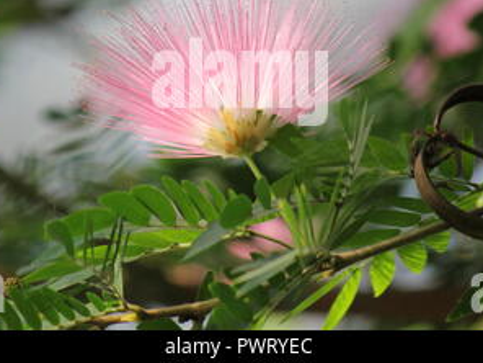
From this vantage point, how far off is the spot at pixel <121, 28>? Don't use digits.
twenty-eight centimetres
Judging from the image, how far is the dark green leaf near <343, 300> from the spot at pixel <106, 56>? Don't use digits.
six centimetres
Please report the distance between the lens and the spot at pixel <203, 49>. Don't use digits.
twenty-eight centimetres
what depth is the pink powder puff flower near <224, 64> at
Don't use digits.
twenty-seven centimetres
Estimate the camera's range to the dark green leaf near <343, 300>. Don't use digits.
twenty-seven centimetres
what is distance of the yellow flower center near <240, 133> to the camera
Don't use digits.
twenty-seven centimetres
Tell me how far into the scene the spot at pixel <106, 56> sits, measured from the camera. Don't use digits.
twenty-eight centimetres
